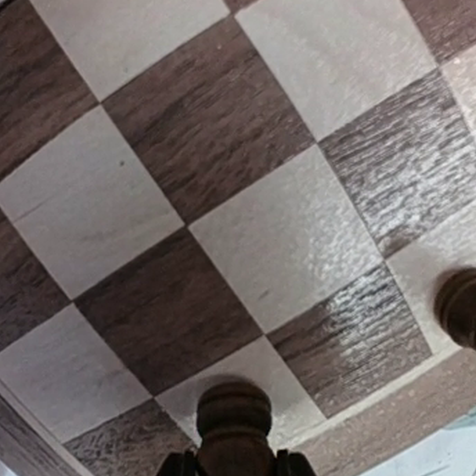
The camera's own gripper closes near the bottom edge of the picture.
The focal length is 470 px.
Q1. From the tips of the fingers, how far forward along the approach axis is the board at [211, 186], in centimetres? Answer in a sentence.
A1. The approach depth from the fingertips to the board at [211, 186] is about 2.4 cm.

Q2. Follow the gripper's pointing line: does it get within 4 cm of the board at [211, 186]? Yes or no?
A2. No.

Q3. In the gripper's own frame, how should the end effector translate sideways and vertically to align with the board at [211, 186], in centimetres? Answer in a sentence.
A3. Aligning the claw with the board at [211, 186] in the gripper frame takes 0.5 cm left and 5.6 cm up.

